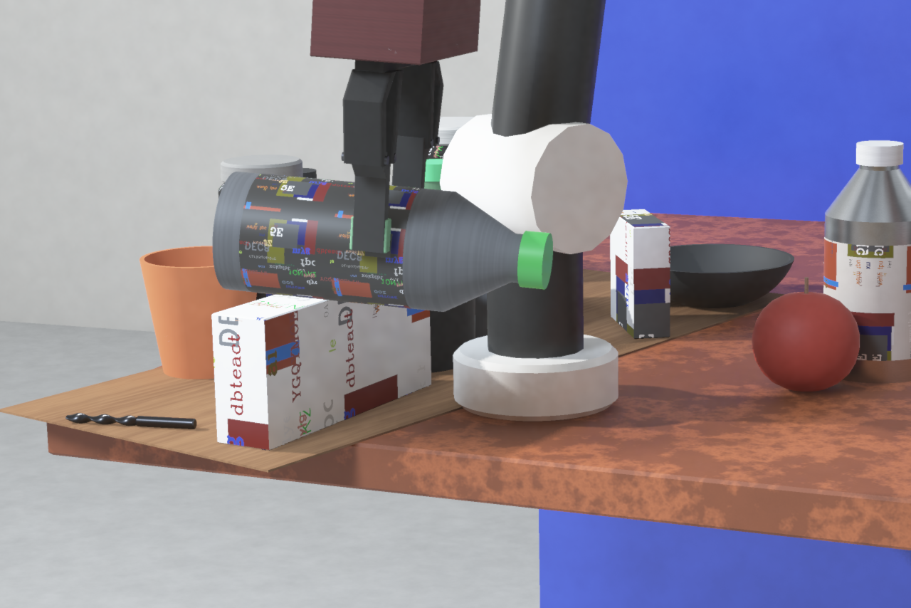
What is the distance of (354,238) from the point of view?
43.55 inches

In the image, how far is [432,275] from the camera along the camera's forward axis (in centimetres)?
111.0

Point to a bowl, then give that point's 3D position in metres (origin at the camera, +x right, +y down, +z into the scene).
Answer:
(724,283), at (0.200, -0.015, 1.580)

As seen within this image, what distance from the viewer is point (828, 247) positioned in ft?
4.552

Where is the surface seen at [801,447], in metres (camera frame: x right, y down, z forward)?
(0.201, 0.083, 1.234)

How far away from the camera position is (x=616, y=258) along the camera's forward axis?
155.8cm

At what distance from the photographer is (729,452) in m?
1.227

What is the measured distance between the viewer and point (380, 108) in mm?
1066

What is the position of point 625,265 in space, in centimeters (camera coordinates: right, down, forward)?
(12.2, -2.8, 152.8)

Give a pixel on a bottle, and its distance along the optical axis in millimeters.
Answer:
(874, 260), 1364 millimeters

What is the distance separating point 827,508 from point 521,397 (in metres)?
0.222

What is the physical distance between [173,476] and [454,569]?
2.484ft

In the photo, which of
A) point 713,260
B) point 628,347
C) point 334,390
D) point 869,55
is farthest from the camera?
point 869,55

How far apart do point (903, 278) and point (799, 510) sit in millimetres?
266

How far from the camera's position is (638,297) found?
1509 mm

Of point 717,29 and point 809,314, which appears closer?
point 809,314

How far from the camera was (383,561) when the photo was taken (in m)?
3.389

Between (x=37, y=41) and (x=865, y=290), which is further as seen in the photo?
(x=37, y=41)

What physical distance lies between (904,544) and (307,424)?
0.361 metres
